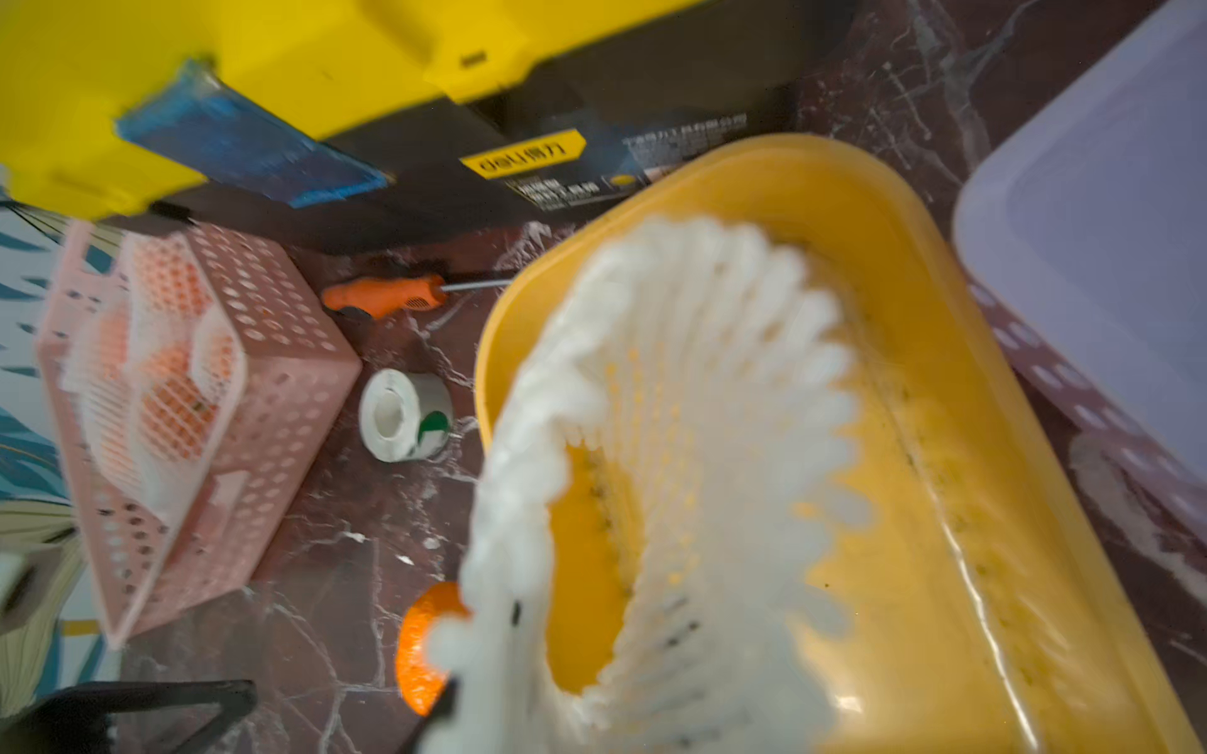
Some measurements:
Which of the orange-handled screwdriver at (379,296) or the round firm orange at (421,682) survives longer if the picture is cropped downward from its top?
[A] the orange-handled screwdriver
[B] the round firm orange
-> [B]
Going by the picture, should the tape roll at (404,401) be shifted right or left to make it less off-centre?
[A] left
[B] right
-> [B]
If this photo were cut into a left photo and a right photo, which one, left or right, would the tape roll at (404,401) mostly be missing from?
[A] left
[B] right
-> [B]
